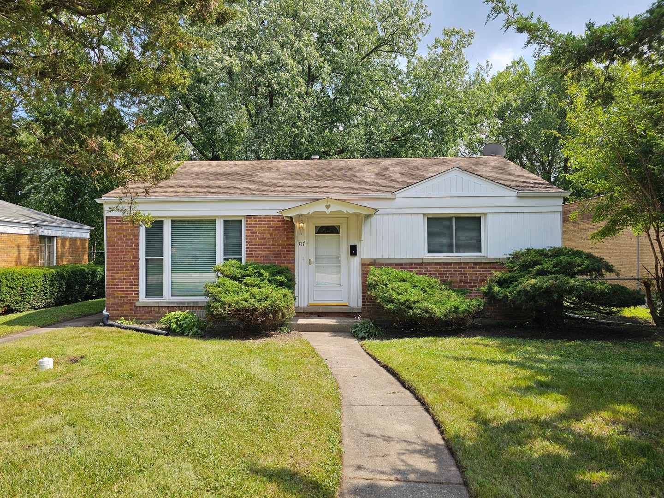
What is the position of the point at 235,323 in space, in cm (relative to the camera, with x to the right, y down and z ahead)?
(-227, 177, 941)

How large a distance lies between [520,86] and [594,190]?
20708 mm

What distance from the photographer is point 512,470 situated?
10.5ft

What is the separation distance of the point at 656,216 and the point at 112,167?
32.4ft

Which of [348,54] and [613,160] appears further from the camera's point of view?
[348,54]

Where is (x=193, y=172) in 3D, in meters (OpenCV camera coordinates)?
(-4.16, -2.30, 12.00)

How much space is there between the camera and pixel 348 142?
65.6 ft

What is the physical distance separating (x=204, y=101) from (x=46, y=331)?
1501 cm

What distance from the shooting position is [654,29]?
11.8 ft

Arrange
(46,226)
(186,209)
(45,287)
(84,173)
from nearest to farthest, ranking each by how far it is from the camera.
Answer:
(84,173) → (186,209) → (45,287) → (46,226)

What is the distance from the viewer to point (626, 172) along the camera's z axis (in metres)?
7.98

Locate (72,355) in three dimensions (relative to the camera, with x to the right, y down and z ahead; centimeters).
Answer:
(-437, 180, 671)

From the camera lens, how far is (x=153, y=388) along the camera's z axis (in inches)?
199

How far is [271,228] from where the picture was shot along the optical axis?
10.3m

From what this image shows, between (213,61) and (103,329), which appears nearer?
(103,329)

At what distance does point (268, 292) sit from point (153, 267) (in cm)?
386

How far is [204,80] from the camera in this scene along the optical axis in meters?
20.0

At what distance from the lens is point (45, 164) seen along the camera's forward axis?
7070 millimetres

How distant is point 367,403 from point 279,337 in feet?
12.8

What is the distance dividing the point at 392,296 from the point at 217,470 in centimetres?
563

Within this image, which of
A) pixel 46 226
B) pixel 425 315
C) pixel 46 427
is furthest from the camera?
pixel 46 226

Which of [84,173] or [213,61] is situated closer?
[84,173]

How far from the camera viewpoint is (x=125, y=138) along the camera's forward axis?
5934 mm
